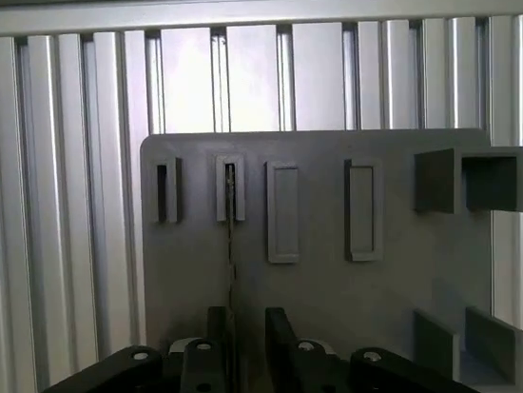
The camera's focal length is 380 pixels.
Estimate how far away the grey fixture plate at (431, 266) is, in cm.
22.7
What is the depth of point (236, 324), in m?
0.22
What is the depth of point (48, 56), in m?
0.22
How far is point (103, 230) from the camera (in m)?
0.23
